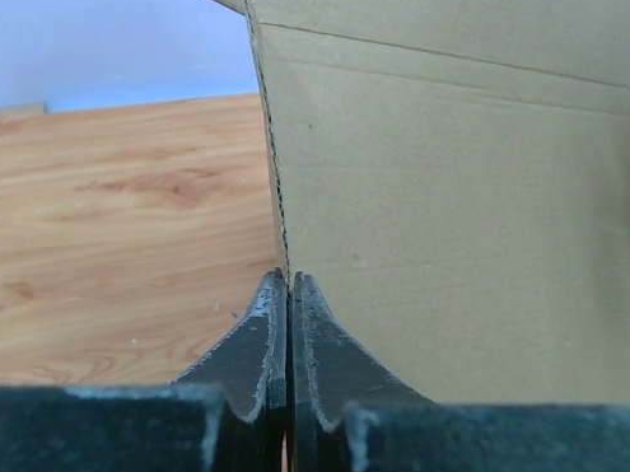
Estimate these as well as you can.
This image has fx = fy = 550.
Pixel column 66, row 297 and pixel column 497, row 302: which one is nearer to the camera? -> Pixel column 497, row 302 is in front.
Work out how far pixel column 152, row 29 is from the camera's viewpoint. -> 566 millimeters or so.
Report the point-to-point distance between pixel column 220, row 158 and pixel column 66, row 297. -> Somewhere around 208 millimeters.
In terms of distance to the camera, which is greater: pixel column 220, row 158 or pixel column 387, row 1? -> Pixel column 220, row 158 is further.
What's nearer the camera in this picture, pixel column 601, row 393 or pixel column 49, row 50? -> I'd say pixel column 601, row 393.
